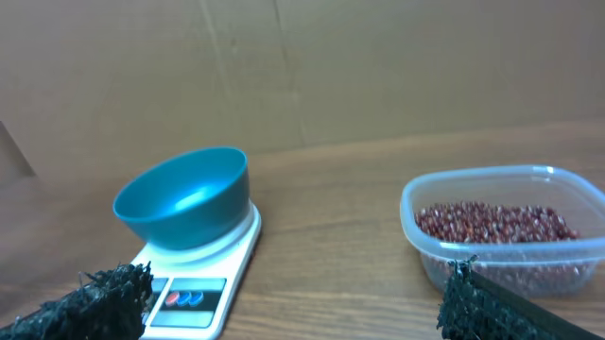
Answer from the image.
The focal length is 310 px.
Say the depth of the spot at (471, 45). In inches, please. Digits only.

19.7

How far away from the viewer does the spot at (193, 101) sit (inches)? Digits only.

25.5

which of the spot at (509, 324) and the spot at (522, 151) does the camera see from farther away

spot at (522, 151)

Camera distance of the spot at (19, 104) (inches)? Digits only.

29.1

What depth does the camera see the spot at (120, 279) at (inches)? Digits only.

3.2

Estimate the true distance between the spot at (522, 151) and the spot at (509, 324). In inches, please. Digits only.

19.2

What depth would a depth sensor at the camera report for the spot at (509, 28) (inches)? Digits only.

18.8

